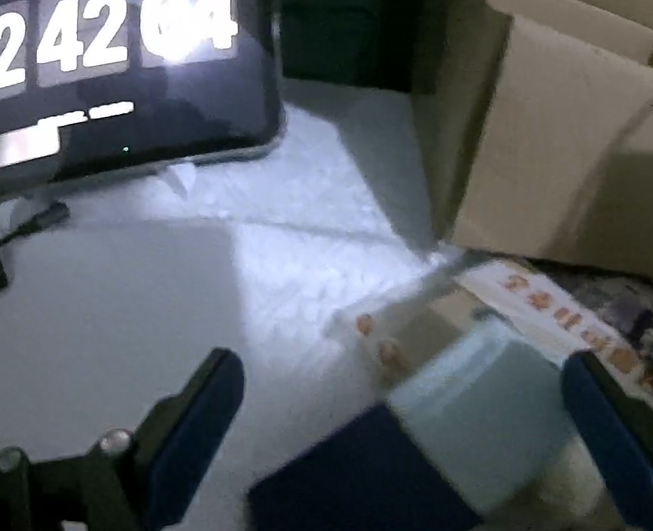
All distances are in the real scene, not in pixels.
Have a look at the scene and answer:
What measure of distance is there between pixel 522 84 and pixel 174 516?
0.182 meters

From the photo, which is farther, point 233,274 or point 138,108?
point 138,108

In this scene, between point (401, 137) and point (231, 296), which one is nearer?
point (231, 296)

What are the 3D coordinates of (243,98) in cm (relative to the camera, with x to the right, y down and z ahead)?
(-5.3, -10.0, 24.6)

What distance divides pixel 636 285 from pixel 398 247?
0.445ft

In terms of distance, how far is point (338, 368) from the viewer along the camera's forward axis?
0.174m

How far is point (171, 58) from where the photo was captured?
8.76 inches

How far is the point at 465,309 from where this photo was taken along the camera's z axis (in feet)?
0.533

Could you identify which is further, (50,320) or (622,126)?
(50,320)

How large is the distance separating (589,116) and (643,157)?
0.040 m

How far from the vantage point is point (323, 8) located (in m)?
0.321

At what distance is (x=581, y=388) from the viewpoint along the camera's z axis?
9.3 cm

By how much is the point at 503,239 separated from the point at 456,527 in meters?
0.131

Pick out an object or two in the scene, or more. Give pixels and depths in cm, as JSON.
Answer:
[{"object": "clock", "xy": [101, 47], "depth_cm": 20.4}, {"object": "open cardboard box", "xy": [612, 152], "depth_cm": 15.9}]

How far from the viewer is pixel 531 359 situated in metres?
0.123

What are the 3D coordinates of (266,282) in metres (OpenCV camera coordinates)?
(-0.028, 0.008, 0.200)

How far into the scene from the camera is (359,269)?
0.692ft

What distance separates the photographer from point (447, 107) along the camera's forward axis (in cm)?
22.1
